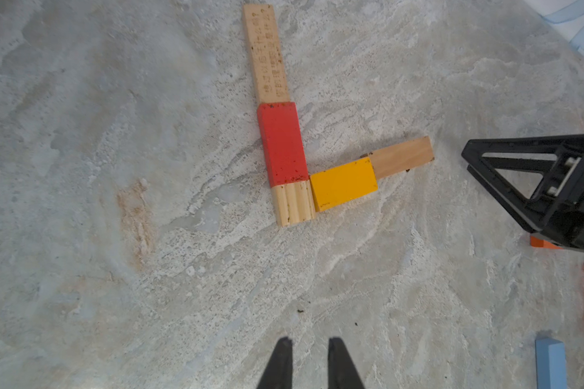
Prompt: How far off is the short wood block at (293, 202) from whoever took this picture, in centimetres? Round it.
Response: I'd say 22 cm.

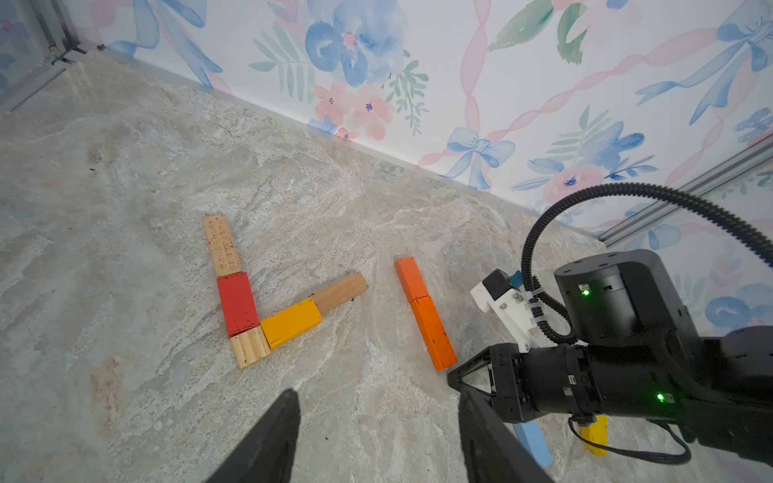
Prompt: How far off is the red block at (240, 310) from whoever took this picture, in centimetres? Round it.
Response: I'd say 28 cm.

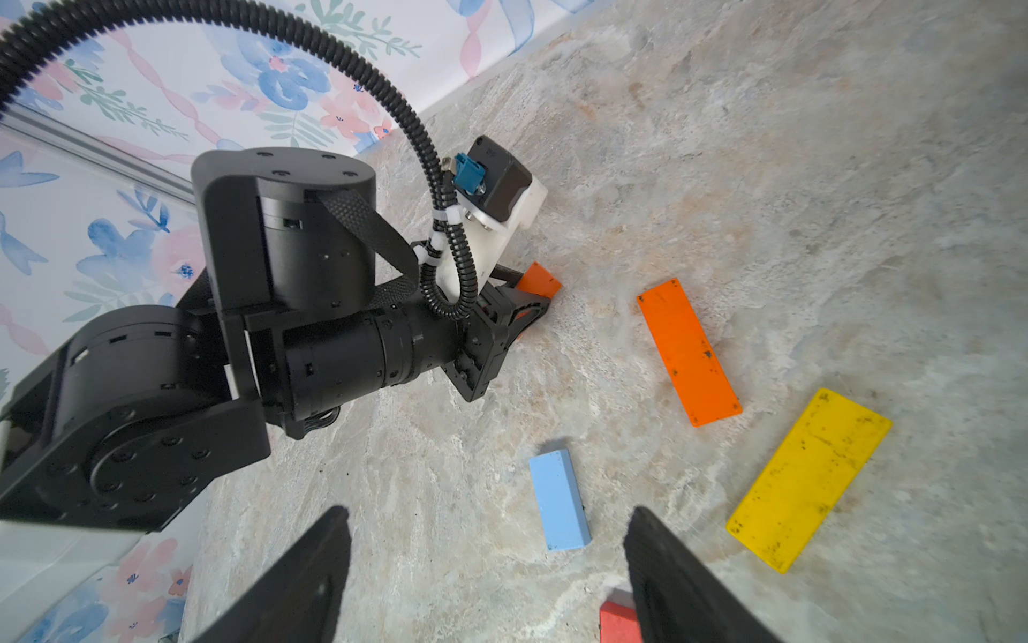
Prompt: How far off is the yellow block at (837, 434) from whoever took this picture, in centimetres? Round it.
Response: I'd say 19 cm.

